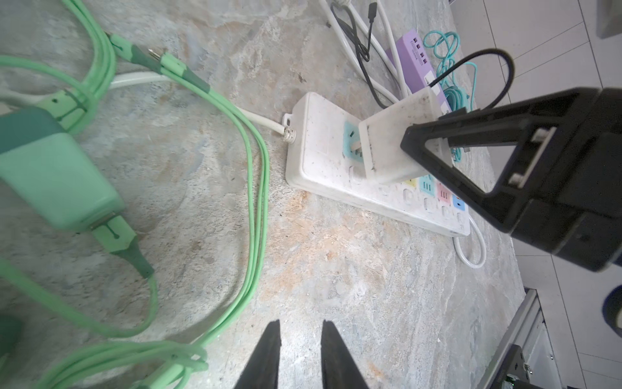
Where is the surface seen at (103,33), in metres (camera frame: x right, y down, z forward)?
(-0.123, -0.101, 0.135)

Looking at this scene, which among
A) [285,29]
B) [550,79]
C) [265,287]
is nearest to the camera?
[265,287]

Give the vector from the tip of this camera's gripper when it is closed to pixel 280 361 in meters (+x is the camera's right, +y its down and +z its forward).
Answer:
(-0.015, 0.064, 0.079)

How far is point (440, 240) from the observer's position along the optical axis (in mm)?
335

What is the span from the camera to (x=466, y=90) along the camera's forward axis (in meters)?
0.49

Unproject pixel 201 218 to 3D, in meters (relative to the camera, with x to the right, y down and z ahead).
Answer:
(-0.072, 0.008, 0.158)

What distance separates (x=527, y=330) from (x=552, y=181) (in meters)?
0.57

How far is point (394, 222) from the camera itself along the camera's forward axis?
0.914 feet

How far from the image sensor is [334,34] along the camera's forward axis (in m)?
0.27

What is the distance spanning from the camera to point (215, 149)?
0.559 feet

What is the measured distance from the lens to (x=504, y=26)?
0.50 metres

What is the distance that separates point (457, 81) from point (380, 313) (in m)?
0.50

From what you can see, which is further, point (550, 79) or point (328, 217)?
point (550, 79)

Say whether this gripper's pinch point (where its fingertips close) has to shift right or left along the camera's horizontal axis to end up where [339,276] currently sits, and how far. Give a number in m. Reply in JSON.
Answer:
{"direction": "right", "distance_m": 0.040}

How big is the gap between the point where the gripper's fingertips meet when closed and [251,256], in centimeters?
8.6

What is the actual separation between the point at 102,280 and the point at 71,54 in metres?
0.13

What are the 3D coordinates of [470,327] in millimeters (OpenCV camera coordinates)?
(272, 181, 346)

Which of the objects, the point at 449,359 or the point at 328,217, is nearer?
the point at 328,217

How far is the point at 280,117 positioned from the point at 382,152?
101mm

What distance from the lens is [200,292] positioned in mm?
150

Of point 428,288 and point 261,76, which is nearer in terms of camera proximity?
point 261,76

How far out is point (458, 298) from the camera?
1.108ft

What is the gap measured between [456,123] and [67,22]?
247mm

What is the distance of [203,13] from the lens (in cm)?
18.2

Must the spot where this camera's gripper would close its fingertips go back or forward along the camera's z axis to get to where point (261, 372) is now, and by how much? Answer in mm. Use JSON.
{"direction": "back", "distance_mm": 30}

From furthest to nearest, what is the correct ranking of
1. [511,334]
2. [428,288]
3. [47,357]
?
[511,334], [428,288], [47,357]

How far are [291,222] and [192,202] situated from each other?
0.08 m
